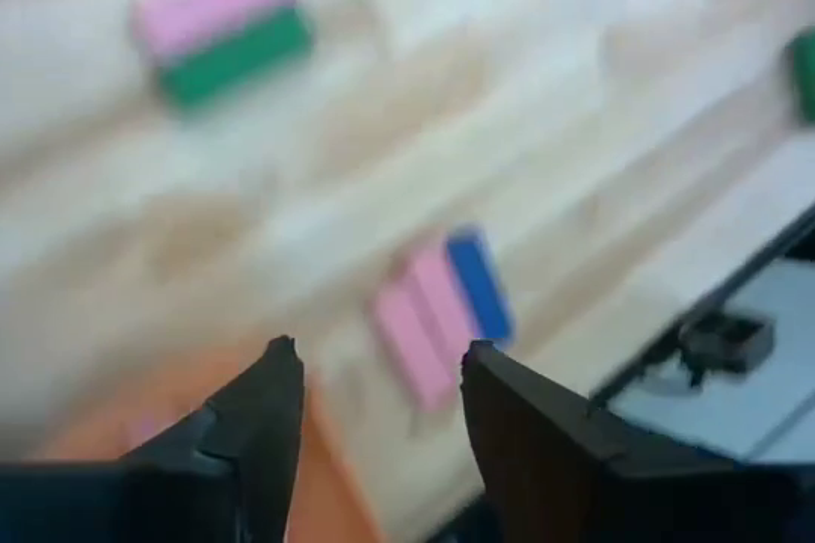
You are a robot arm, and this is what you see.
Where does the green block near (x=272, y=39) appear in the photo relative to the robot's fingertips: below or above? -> Above.
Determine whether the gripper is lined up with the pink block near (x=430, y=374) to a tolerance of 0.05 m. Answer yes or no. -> No.
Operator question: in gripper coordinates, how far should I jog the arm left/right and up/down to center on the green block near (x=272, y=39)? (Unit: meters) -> 0.041 m to the left, then 0.081 m up.
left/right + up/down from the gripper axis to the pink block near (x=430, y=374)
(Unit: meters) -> 0.043 m to the right, then 0.097 m down.
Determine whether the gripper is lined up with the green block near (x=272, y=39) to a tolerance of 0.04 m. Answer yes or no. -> No.
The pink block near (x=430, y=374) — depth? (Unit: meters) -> ~0.287 m.
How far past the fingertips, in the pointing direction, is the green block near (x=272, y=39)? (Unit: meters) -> ~0.150 m.
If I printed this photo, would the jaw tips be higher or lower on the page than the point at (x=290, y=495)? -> Higher.
